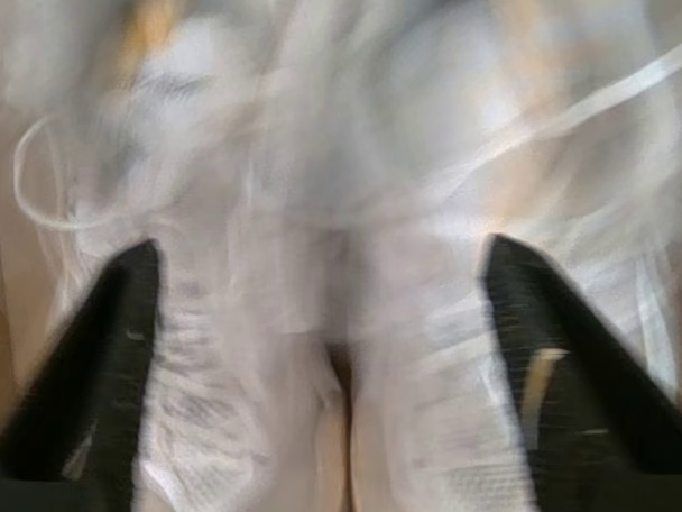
| camera depth of the spot at pixel column 429, row 311 | 0.215 meters |
| the spot at pixel column 435, row 474 camera depth | 0.214 meters |
| depth reading for the spot at pixel column 119, row 38 | 0.225 meters |
| estimated depth of the spot at pixel column 193, row 218 | 0.225 meters |
| the spot at pixel column 229, row 268 range from camera | 0.225 meters |
| nearest pick (the spot at pixel column 352, row 417, the spot at pixel column 430, row 7) | the spot at pixel column 430, row 7 |
